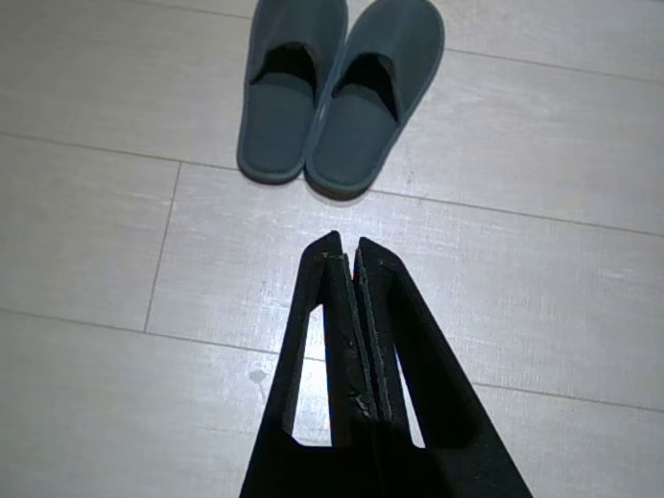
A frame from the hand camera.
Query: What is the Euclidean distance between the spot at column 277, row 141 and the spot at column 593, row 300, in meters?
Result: 0.390
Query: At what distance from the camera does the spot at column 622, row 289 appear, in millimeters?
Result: 699
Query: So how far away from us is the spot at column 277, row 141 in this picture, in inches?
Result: 27.5
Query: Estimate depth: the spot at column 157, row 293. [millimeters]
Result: 651
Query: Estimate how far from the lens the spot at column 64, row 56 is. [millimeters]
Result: 719
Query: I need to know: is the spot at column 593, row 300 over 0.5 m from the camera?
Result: Yep.
